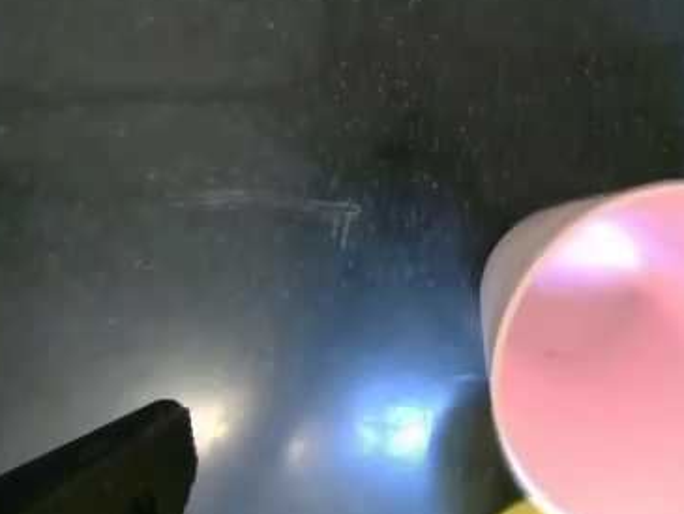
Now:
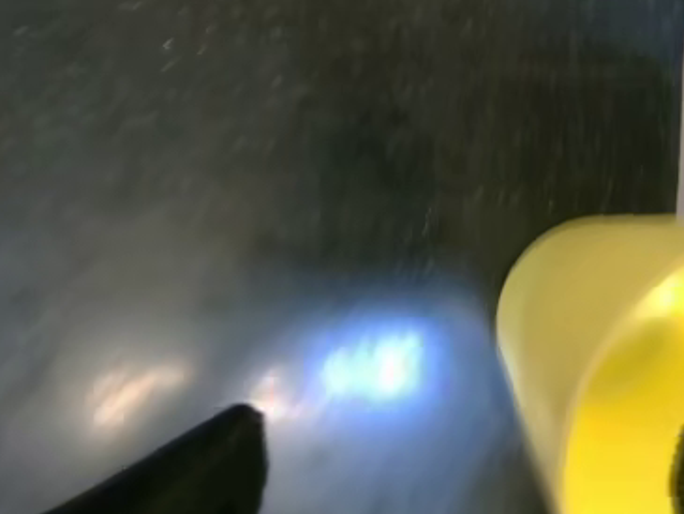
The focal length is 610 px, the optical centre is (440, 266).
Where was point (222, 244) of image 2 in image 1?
[256, 513]
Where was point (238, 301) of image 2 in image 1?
out of view
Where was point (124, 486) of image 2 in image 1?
on the gripper
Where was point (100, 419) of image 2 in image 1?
out of view
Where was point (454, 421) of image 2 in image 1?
out of view
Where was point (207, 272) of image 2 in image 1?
out of view
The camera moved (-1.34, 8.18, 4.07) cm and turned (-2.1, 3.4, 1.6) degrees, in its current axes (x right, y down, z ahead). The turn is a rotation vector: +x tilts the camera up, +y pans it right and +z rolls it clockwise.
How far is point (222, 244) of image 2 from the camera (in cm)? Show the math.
Match in image 1: (256, 513)
Lens distortion: small
Corrected for the turn = (256, 513) rotated by (2.1, -3.4, -1.6) degrees = (225, 497)
Disparity in y = 497 - 244 = 253 px
Pixels from centre = 497 - 266 = 231 px
Depth = (focal length * move down - pixels from centre * move ahead) / disparity = (610 * 8.18 - 231 * 4.07) / 253 = (4989.8 - 940.17) / 253 = 4049.63 / 253 = 16.0 cm
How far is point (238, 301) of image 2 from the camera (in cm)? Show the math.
Match in image 1: out of view, so can't triangulate
Estimated depth: about 16.2 cm
